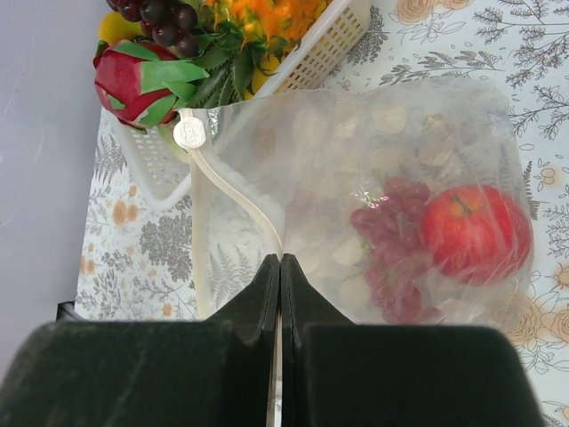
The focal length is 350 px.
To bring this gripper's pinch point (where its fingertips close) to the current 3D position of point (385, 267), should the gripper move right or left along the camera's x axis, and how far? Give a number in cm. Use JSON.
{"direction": "right", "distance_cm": 9.0}

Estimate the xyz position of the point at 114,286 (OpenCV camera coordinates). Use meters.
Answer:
(-0.314, 0.126, 0.639)

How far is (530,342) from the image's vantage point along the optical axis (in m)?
0.285

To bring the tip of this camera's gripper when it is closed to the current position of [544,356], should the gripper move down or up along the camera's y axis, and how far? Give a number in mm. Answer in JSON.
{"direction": "down", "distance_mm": 93}

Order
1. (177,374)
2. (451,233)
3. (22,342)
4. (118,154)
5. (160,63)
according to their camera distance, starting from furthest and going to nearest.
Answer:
(22,342), (118,154), (160,63), (451,233), (177,374)

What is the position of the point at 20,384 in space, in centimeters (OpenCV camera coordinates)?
(-2.4, 1.5, 3.1)

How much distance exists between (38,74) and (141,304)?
46.5cm

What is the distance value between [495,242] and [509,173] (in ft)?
0.243

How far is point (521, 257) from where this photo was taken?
0.268 metres

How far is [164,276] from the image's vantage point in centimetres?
55.6

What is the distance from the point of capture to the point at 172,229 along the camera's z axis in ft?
1.805

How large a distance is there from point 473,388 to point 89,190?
84.5 cm

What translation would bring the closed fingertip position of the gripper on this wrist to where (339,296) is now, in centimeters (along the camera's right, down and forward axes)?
(5.0, 5.2, 16.7)

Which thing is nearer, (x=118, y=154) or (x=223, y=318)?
(x=223, y=318)

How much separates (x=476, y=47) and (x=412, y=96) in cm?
6.8

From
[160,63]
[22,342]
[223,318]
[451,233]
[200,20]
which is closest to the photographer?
[223,318]

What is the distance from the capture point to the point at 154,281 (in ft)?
1.872

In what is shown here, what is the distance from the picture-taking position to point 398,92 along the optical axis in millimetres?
347

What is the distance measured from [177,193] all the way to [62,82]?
0.484 meters

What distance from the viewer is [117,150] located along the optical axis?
652mm

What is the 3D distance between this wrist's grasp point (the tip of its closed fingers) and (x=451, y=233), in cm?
18.4

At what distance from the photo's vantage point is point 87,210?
755 mm

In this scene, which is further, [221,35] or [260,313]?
[221,35]

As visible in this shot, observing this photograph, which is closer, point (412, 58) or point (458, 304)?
point (458, 304)

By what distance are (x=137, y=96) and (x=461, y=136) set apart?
1.024 ft

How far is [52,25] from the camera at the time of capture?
2.099ft

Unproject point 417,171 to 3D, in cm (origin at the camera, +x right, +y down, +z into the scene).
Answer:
(11.8, -4.1, 31.0)
